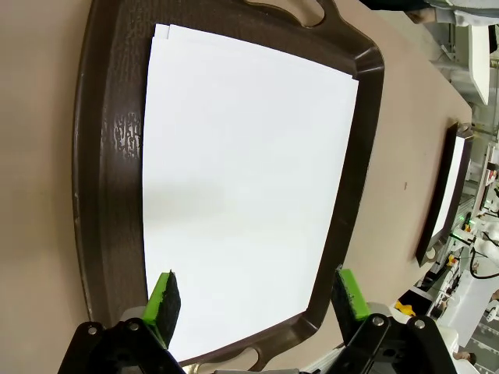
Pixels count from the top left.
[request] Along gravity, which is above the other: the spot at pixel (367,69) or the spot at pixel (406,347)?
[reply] spot at pixel (406,347)
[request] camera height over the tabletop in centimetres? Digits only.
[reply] 18.9
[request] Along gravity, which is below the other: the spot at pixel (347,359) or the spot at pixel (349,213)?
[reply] spot at pixel (349,213)
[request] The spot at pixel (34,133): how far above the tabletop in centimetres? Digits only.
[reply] 0.0
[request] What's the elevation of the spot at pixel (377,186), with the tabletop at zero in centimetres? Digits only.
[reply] 0.0
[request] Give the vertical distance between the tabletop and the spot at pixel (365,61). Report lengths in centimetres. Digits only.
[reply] 1.6
